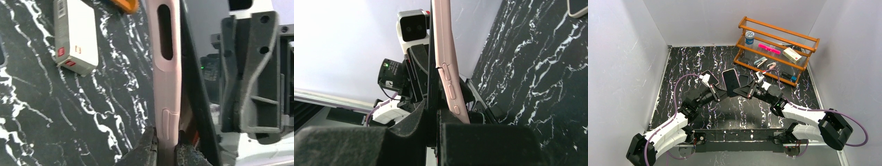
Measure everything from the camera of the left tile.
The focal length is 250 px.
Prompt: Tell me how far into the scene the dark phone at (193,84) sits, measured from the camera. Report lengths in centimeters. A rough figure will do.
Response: Its depth is about 12 centimeters.

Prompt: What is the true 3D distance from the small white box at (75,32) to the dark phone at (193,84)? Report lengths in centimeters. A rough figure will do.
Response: Around 31 centimeters.

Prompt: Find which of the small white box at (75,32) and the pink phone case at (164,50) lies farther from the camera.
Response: The small white box, by depth.

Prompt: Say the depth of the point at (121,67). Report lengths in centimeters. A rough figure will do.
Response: 53 centimeters from the camera.

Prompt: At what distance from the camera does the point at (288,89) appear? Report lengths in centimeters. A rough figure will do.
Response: Looks like 21 centimeters.

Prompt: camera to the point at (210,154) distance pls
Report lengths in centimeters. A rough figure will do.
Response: It's 13 centimeters away.

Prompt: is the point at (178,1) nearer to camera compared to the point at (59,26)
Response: Yes.

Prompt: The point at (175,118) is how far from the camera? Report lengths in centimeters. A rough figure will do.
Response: I'd estimate 11 centimeters.

